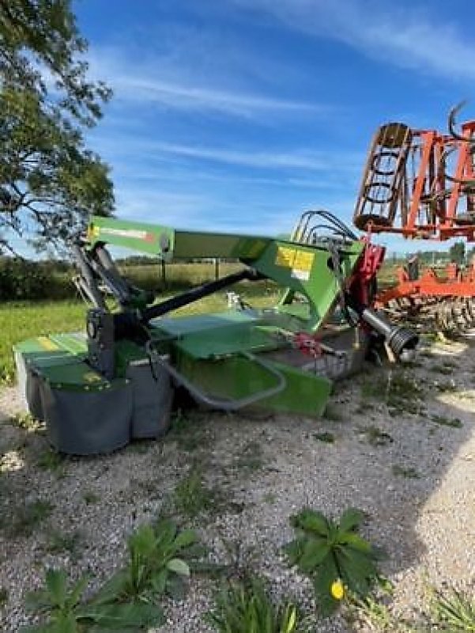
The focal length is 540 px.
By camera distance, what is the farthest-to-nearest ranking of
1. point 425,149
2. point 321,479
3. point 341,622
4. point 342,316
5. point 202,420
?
point 425,149, point 342,316, point 202,420, point 321,479, point 341,622

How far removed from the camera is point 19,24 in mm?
14969

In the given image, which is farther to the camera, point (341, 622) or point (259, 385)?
point (259, 385)

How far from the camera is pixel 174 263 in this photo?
11.2 ft

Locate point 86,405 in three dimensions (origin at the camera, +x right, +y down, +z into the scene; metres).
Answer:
(-0.88, 0.52, 3.18)

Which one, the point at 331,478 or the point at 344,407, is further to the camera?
the point at 344,407

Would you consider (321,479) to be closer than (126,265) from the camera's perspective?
Yes

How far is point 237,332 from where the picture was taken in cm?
427

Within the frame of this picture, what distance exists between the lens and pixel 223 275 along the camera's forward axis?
4.31 m

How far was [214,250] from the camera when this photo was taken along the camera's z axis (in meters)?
3.59

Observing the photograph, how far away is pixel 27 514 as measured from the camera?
2.76m

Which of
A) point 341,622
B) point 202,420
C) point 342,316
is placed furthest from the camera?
point 342,316

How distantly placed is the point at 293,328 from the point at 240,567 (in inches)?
92.1

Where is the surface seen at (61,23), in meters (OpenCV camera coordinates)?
(-5.03, -8.36, 15.52)

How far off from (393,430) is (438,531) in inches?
52.8

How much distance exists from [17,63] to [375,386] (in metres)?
15.5

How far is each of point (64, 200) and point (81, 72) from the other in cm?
413

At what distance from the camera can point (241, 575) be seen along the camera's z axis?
2330 mm

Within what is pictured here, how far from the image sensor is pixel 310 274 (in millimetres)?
3984

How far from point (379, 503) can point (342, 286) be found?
163 centimetres

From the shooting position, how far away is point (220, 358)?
3607 millimetres

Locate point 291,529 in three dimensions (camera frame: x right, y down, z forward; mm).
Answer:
(263, 1043, 2662)

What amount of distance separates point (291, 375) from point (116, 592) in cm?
181
